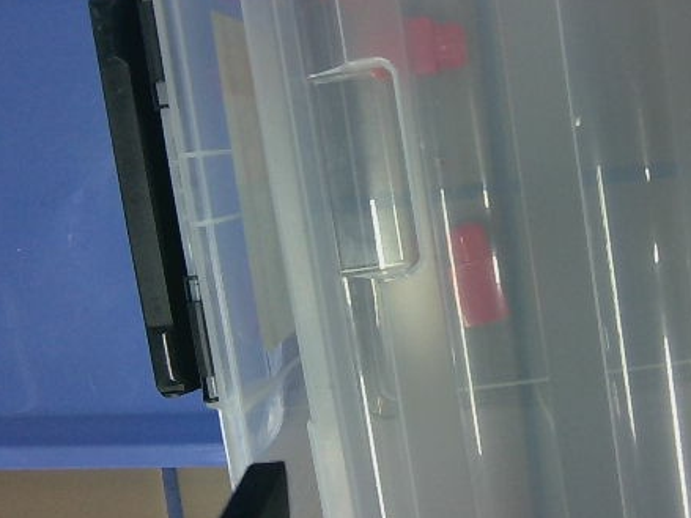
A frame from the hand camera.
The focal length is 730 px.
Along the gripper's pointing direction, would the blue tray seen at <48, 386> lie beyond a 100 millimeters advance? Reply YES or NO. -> YES
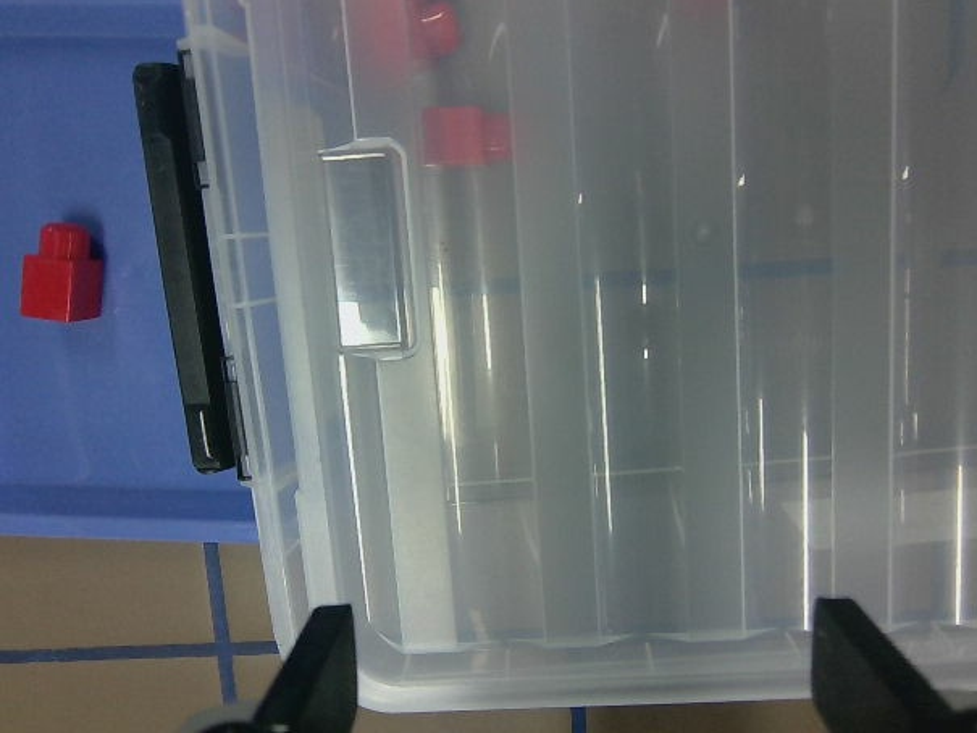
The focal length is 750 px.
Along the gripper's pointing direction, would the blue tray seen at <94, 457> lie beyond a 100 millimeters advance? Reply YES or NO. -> YES
